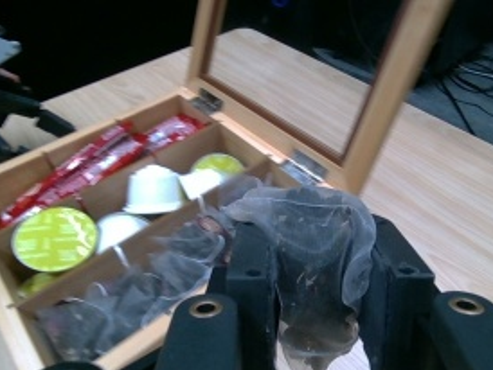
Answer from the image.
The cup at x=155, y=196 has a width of forty-one millimetres.
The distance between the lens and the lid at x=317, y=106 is three hundred thirty-nine millimetres.
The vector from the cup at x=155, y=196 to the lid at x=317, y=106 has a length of one hundred fifty-six millimetres.
